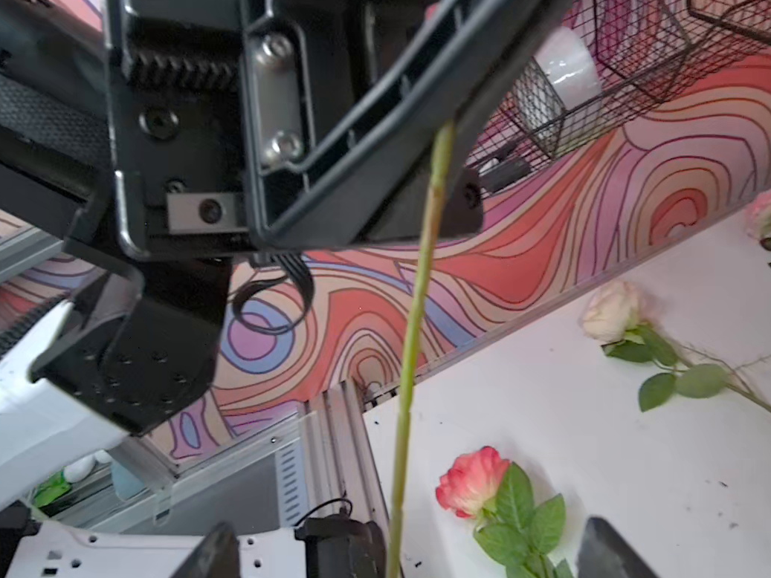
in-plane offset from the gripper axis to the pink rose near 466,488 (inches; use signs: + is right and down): 2, 13
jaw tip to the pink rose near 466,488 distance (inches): 17
